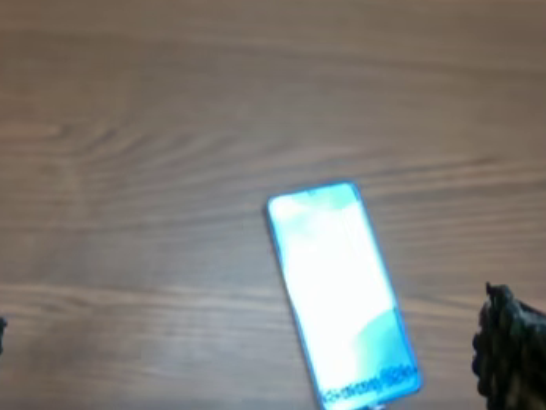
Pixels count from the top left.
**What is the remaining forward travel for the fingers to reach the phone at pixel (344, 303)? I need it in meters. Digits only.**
0.210

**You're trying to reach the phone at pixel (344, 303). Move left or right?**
right

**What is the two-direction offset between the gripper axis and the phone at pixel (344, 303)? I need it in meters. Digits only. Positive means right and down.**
0.074, 0.198

